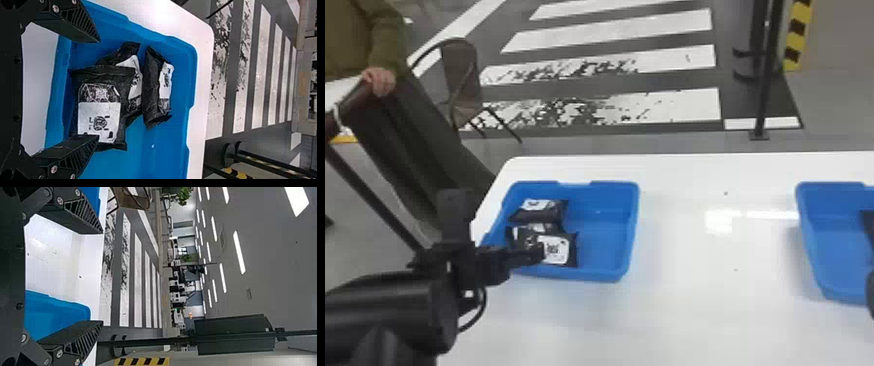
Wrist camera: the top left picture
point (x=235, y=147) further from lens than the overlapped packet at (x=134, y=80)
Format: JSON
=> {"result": true}
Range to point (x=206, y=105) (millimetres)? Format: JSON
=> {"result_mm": 483}
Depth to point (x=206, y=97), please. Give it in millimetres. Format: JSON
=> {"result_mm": 484}
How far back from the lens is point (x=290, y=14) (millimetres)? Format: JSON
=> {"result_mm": 4295}
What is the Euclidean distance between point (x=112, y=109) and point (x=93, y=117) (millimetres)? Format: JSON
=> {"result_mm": 28}
